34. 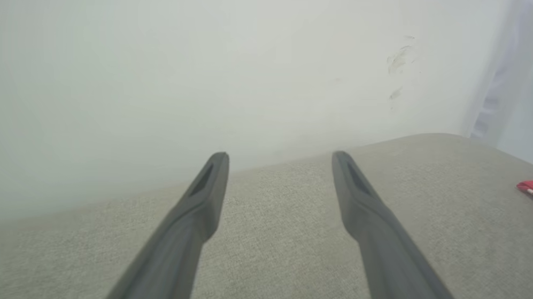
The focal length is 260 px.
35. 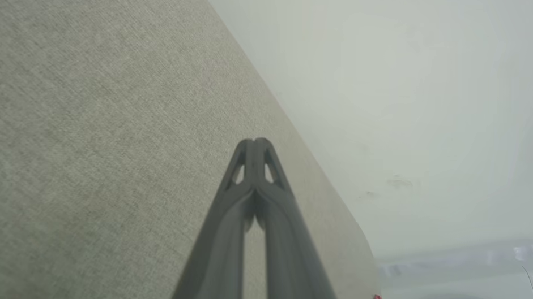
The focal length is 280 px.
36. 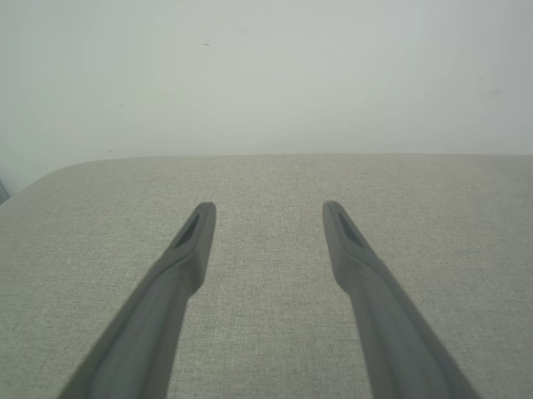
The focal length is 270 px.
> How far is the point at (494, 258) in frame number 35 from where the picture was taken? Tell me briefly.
Estimated at 39.7 inches.
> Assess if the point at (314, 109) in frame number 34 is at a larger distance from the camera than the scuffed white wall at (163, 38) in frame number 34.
yes
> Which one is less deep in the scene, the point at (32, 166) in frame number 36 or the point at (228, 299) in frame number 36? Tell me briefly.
The point at (228, 299) in frame number 36 sits closer.
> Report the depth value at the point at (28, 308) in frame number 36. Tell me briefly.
Estimated at 9.0 inches.
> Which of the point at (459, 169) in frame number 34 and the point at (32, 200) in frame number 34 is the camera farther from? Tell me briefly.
The point at (32, 200) in frame number 34 sits farther back.
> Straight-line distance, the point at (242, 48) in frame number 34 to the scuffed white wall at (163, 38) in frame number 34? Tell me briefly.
roughly 5.1 inches
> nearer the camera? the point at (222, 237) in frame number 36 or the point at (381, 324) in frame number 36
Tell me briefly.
The point at (381, 324) in frame number 36 is closer to the camera.
